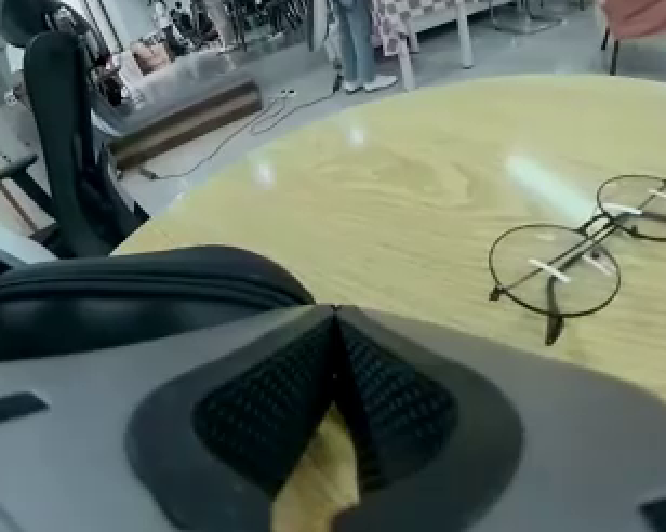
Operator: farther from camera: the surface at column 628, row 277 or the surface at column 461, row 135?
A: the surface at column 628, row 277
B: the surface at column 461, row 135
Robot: B
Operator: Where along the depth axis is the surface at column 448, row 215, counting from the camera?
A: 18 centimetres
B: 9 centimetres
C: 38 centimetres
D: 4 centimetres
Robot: A
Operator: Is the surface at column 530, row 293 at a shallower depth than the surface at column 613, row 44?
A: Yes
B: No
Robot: A
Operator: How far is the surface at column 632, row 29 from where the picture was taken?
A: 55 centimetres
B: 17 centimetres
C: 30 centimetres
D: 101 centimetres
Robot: D
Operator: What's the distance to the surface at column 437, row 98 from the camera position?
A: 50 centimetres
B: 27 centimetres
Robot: B
